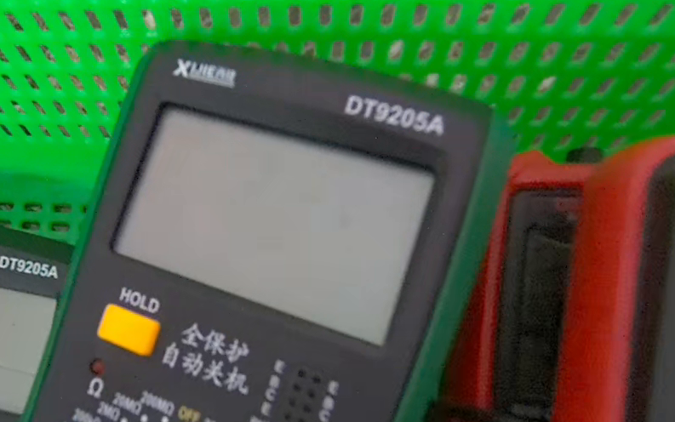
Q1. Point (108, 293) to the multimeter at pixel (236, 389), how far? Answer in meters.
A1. 0.034 meters

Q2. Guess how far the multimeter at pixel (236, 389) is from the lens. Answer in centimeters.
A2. 10.9 centimeters

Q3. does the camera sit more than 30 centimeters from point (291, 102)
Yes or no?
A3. No

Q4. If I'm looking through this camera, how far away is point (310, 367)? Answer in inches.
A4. 4.3 inches

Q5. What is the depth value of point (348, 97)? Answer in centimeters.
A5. 12.4 centimeters

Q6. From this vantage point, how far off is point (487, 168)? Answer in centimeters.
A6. 12.0 centimeters

